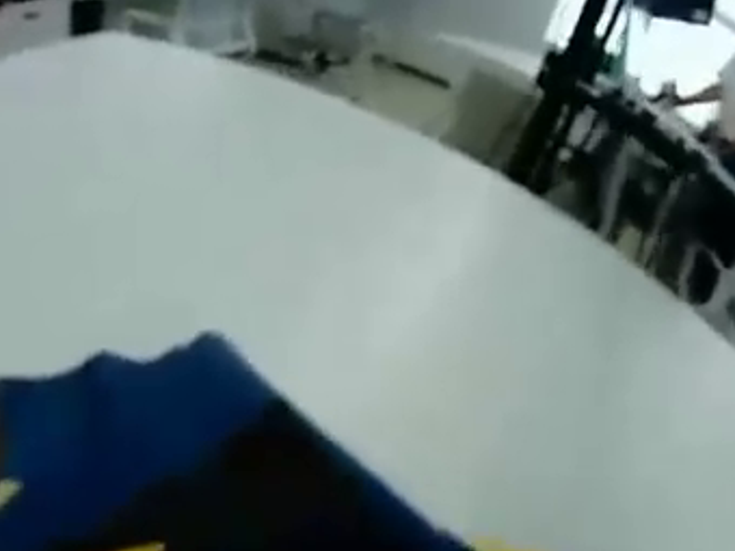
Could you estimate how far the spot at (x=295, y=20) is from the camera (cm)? ~288.2 centimetres
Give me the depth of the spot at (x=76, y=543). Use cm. ~10.8 centimetres
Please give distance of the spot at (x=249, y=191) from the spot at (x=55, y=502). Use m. ~0.244 metres
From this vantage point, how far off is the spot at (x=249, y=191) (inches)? ~12.5 inches
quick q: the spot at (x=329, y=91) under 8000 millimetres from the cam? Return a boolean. True
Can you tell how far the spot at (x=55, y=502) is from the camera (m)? ~0.116 metres
